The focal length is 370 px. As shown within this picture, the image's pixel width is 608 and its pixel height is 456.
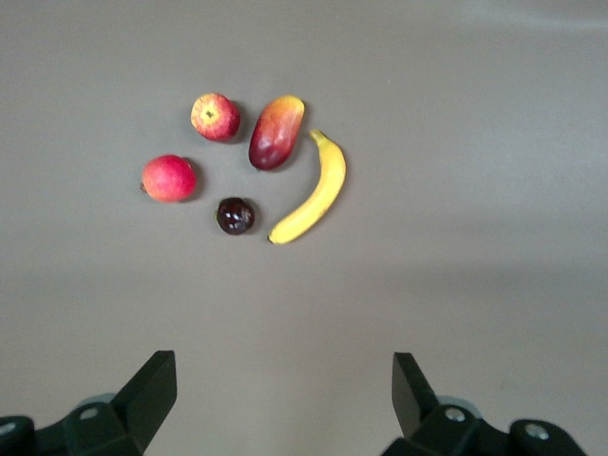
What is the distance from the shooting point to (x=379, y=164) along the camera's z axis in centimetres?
58.6

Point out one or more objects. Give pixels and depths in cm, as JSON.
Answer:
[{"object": "plain red round fruit", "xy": [169, 177], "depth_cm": 55.9}, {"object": "red-and-yellow mango", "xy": [275, 131], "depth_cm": 54.0}, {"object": "yellow banana", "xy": [316, 194], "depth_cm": 56.6}, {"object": "small dark round fruit", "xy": [235, 217], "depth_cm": 56.8}]

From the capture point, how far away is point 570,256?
1.880 feet

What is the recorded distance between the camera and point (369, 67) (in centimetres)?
56.9

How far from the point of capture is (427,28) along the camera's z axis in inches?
21.80

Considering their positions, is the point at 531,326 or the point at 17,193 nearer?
the point at 531,326

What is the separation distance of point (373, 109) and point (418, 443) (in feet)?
1.809

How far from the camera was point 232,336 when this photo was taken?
646 millimetres

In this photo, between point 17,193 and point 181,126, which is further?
point 17,193

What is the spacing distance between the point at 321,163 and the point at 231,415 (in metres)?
0.477

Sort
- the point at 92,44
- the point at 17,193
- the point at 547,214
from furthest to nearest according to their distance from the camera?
the point at 17,193
the point at 92,44
the point at 547,214

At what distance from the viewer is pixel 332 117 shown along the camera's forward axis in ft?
1.916

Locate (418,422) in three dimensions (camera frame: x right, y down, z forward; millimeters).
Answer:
(35, 60, 115)

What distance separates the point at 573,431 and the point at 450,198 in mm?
441

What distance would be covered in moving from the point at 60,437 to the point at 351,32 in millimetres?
606

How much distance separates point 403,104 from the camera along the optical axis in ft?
1.872

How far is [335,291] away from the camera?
61.7cm

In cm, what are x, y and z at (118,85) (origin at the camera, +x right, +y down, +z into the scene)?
(-31.5, -24.4, 61.0)
